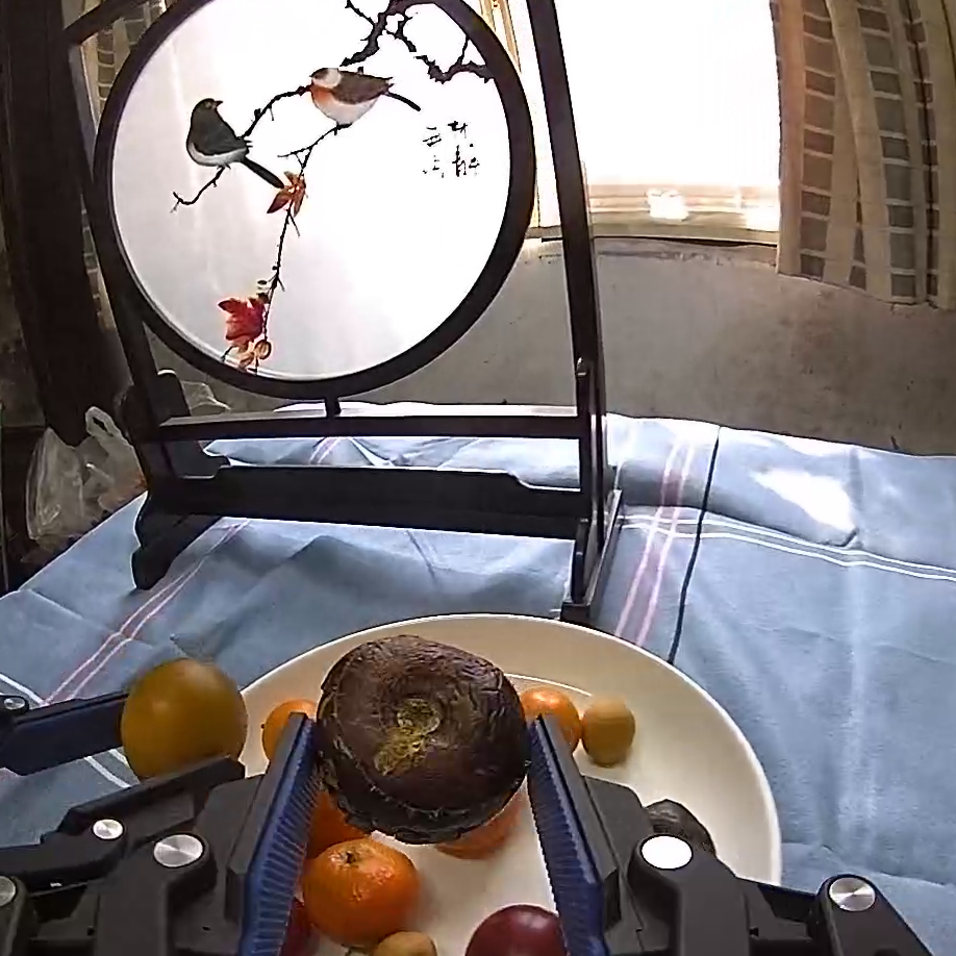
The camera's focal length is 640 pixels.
When rendering a z-buffer whose values increase with distance from the camera, which has the smaller value, the dark brown wrinkled fruit at (x=418, y=722) or the orange at (x=359, y=890)? the dark brown wrinkled fruit
With y pointing up, when moving the mouse from the orange at (x=359, y=890) to the dark brown wrinkled fruit at (x=418, y=722), is the vertical offset negative or positive? positive
